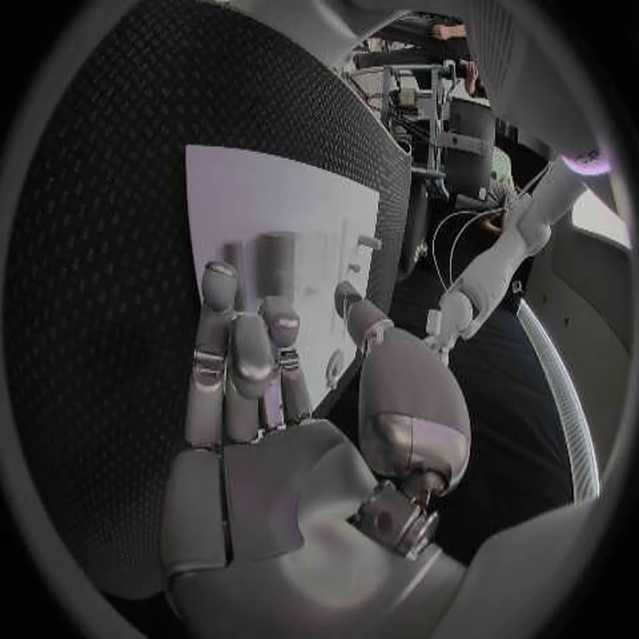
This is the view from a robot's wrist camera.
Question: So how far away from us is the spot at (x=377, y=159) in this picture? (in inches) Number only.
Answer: 12.2

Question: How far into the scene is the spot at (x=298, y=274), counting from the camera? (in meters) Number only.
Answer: 0.218

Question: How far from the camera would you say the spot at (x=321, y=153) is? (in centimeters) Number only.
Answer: 18.9

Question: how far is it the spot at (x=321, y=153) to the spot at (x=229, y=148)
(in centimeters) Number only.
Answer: 12.6

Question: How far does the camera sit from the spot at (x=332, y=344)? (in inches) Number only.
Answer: 14.1

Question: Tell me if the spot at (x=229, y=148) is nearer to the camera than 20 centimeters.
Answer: yes

